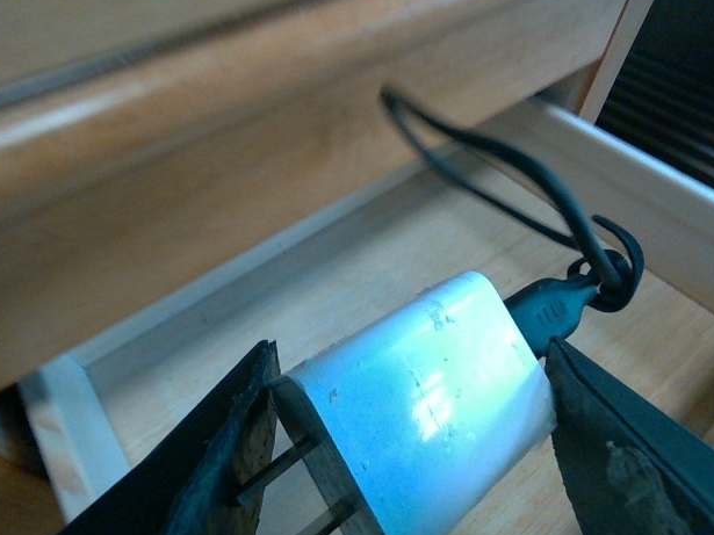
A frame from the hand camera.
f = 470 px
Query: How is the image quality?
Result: Dim, bluish, blurry background
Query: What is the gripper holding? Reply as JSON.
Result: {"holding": "pale charger with metal prongs and a dark cord"}
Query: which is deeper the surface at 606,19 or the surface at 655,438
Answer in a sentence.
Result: The surface at 606,19 lies farther out.
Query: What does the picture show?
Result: A dark gripper holds a pale, scuffed plug-in charger with metal prongs and a dark cord over an open wooden drawer.
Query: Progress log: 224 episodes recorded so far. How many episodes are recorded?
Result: So far, 224 episodes have been recorded.
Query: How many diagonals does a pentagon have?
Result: A pentagon has five diagonals.
